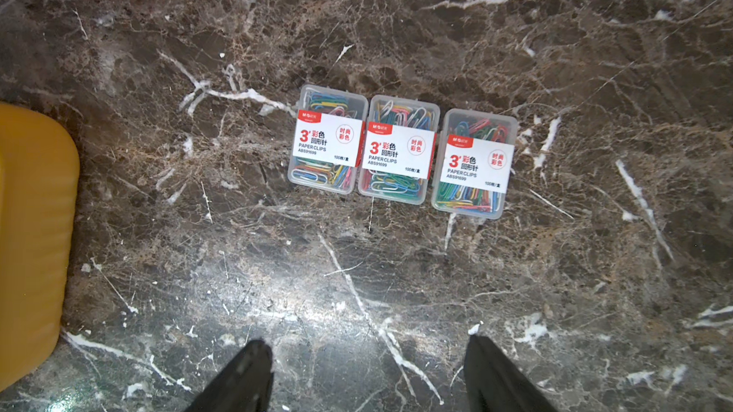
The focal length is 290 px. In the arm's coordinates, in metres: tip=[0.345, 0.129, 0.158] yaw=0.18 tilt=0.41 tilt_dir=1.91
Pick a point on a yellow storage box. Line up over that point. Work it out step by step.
Yellow storage box: pixel (33, 153)
Where the gripper would land: (382, 243)
Error right in the picture ≈ -0.255 m
Error up in the picture ≈ 0.066 m
Picture right, in the arm's axes = (cos(yaw), sin(yaw)) = (cos(0.18), sin(0.18)) = (0.984, 0.179)
Picture up, in the arm's axes = (-sin(yaw), cos(yaw)) = (-0.179, 0.984)
Move = error right * picture right + error up * picture up = -0.255 * (0.984, 0.179) + 0.066 * (-0.179, 0.984) = (-0.263, 0.019) m
Goal = tip + move = (0.345, 0.129) + (-0.263, 0.019) = (0.082, 0.148) m
Length of the move = sqrt((-0.263)^2 + 0.019^2) = 0.264 m
Lined up before the move (within 0.02 m)? 0.264 >= 0.02, so no
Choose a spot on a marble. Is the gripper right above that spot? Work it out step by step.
Marble: pixel (608, 37)
Where the gripper would land: (382, 243)
Error right in the picture ≈ 0.168 m
Error up in the picture ≈ 0.150 m
Picture right, in the arm's axes = (cos(yaw), sin(yaw)) = (cos(0.18), sin(0.18)) = (0.984, 0.179)
Picture up, in the arm's axes = (-sin(yaw), cos(yaw)) = (-0.179, 0.984)
Move = error right * picture right + error up * picture up = 0.168 * (0.984, 0.179) + 0.150 * (-0.179, 0.984) = (0.138, 0.178) m
Goal = tip + move = (0.345, 0.129) + (0.138, 0.178) = (0.483, 0.307) m
Length of the move = sqrt(0.138^2 + 0.178^2) = 0.225 m
Lined up (within 0.02 m)? 0.225 >= 0.02, so no
